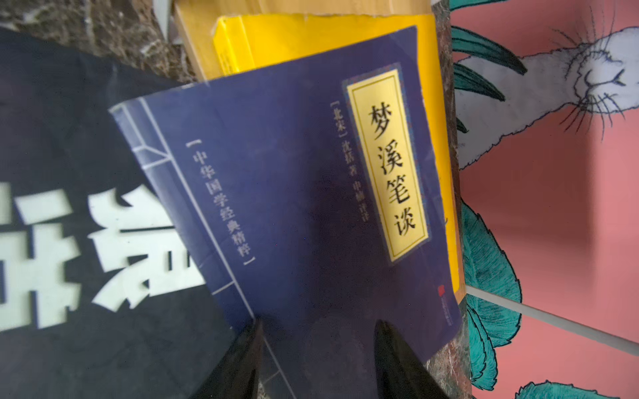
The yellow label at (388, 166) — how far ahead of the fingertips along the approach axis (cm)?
5.8 cm in the pointing direction.
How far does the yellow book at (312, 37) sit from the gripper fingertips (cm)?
Approximately 12.6 cm.
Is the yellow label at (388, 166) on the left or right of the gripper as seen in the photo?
Should be right.
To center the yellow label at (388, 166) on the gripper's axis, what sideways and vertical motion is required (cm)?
Move the gripper 4.1 cm to the right and 5.0 cm up.
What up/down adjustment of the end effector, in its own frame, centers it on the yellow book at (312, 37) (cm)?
For the arm to point straight at the yellow book at (312, 37), its up/down shift in the gripper frame is 10.7 cm up.
